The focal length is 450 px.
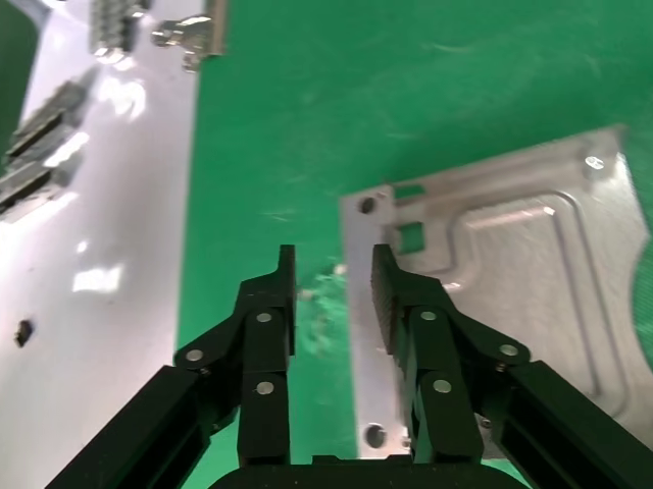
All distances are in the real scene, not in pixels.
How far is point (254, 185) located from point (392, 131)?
8.4 cm

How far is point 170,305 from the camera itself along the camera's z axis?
41.0 centimetres

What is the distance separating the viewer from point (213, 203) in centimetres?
26.6

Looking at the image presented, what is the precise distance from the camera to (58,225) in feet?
1.75

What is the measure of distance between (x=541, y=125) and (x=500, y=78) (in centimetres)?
3.2

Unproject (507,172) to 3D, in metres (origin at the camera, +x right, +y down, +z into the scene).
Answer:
(0.076, -0.030, 0.190)

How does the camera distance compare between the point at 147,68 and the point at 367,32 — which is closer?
the point at 367,32

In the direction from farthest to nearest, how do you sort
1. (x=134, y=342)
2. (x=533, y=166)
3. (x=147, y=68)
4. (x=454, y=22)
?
(x=147, y=68) > (x=134, y=342) > (x=454, y=22) > (x=533, y=166)

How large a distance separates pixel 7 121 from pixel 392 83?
346.5 cm

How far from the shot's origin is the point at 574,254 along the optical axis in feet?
0.57

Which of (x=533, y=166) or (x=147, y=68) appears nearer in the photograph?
(x=533, y=166)

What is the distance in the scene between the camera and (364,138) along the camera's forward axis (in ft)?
0.76

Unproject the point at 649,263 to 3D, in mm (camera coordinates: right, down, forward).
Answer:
(114, 7, 162)

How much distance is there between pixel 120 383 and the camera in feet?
1.34

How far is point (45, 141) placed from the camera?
23.11 inches

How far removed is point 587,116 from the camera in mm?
186

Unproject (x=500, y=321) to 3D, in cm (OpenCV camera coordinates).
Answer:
(6.8, 3.1, 17.8)

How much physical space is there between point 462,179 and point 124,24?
1.871ft

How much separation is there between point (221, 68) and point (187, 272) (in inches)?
5.67

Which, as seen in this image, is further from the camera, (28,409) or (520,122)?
(28,409)

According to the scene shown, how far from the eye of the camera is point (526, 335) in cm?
17.3

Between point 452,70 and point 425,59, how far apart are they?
17 mm

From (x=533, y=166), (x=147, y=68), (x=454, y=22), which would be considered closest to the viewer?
(x=533, y=166)
